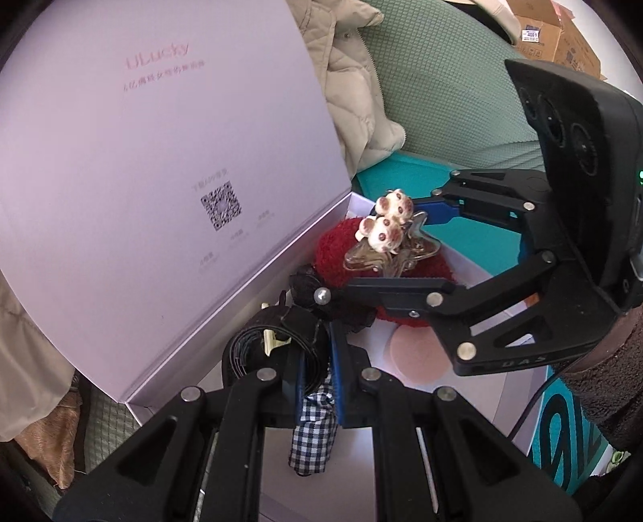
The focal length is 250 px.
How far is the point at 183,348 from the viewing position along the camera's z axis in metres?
0.109

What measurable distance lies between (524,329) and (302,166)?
0.495ft

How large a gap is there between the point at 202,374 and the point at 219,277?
0.238 ft

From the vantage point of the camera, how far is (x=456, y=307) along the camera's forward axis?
8.9cm

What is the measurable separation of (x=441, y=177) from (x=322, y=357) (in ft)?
1.236

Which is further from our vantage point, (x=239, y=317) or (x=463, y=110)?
(x=463, y=110)

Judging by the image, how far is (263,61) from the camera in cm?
11.2

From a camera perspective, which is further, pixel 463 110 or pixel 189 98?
pixel 463 110

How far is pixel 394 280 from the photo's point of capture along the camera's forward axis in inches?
4.45

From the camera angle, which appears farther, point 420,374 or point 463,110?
point 463,110

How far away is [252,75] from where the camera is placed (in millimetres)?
110

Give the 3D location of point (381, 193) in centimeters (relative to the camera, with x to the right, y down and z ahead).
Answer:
(8.1, -8.2, 29.6)

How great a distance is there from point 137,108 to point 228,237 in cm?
8.2

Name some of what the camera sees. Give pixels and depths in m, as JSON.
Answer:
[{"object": "checked scrunchie", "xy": [314, 438], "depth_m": 0.114}]

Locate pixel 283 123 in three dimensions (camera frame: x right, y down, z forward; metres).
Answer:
(-0.021, -0.083, 0.135)

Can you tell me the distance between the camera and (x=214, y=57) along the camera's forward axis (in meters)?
0.090

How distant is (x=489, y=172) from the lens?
0.135 metres

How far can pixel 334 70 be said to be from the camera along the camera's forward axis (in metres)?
0.241
